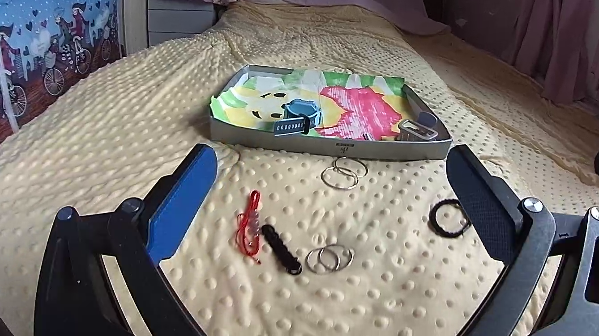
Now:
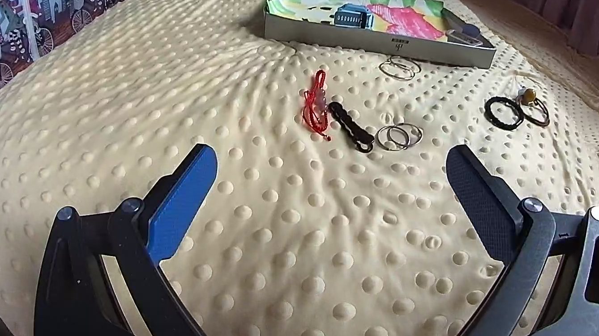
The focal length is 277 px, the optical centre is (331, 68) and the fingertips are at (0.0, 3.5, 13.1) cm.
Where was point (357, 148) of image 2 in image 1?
[286, 271]
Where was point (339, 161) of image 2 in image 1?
[267, 285]
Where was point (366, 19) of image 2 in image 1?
[310, 121]
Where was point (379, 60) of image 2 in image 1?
[322, 167]
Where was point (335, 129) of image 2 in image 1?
[266, 253]
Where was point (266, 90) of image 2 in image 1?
[203, 210]
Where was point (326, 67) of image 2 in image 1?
[263, 183]
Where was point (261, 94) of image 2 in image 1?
[199, 215]
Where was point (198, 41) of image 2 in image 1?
[147, 143]
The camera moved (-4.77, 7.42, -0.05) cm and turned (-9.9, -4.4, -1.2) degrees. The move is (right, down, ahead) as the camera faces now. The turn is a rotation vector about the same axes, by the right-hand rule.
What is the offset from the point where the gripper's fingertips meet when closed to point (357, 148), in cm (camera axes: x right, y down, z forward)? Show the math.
Same point in image 1: (286, 271)
Lens distortion: too large to triangulate
Estimated depth ≈ 21.4 cm
Right of the camera ≈ 2.1 cm
Down from the camera ≈ 6.4 cm
Offset = (right, down, depth) − fingertips = (2.1, 6.4, 21.4) − (0.0, 3.5, 13.1) = (2.1, 2.9, 8.3) cm
If I closed now, would that point be between the fingertips? no
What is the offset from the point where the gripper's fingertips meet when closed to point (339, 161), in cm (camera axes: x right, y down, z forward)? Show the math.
Same point in image 1: (267, 285)
Lens distortion: too large to triangulate
Estimated depth ≈ 20.0 cm
Right of the camera ≈ 0.6 cm
Down from the camera ≈ 7.0 cm
Offset = (right, down, depth) − fingertips = (0.6, 7.0, 20.0) − (0.0, 3.5, 13.1) = (0.6, 3.5, 6.9) cm
If I closed now, would that point be between the fingertips? no
